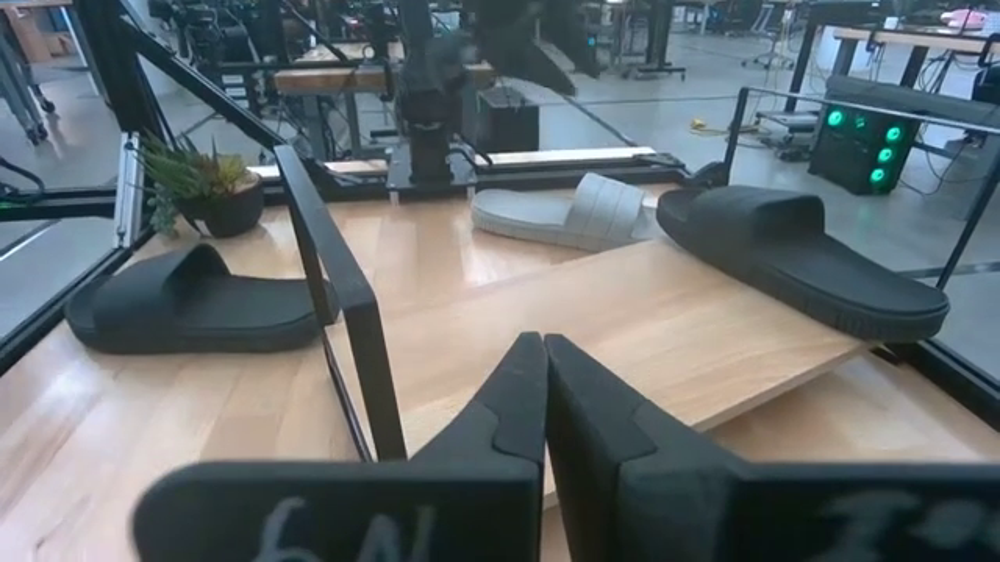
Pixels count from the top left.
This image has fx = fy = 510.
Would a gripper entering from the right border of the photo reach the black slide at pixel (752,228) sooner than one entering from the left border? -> yes
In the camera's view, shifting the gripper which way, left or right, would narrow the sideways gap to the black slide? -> right
